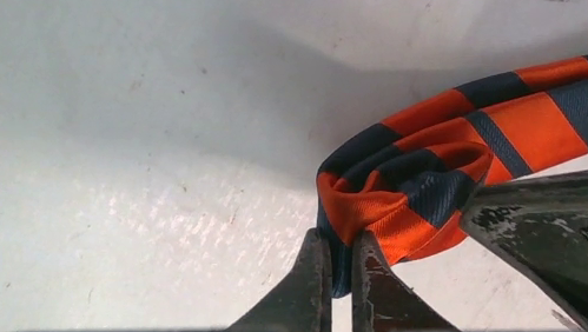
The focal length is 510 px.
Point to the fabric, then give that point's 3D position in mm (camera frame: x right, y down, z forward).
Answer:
(339,249), at (12, 20, 123)

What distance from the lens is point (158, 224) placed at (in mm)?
160

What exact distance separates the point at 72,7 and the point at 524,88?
0.491 feet

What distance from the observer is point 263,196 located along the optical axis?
6.66 inches

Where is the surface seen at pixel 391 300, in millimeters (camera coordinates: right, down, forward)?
(17, 24, 87)

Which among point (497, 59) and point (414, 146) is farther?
point (497, 59)

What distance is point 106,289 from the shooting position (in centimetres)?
16.4

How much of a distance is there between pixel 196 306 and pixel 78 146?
2.74 inches

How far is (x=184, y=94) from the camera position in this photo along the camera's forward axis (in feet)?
0.478

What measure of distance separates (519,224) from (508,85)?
6.4 cm

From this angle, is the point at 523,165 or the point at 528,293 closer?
the point at 523,165

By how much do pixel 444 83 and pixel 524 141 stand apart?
0.038 metres

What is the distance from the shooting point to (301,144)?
0.543 ft

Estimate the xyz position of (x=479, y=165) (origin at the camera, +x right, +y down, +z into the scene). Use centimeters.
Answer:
(5.8, 0.0, 15.2)

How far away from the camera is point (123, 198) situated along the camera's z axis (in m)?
0.153

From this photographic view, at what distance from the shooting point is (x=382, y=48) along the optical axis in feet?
0.527

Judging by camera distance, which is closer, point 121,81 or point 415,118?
point 121,81

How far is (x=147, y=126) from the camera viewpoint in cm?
14.6
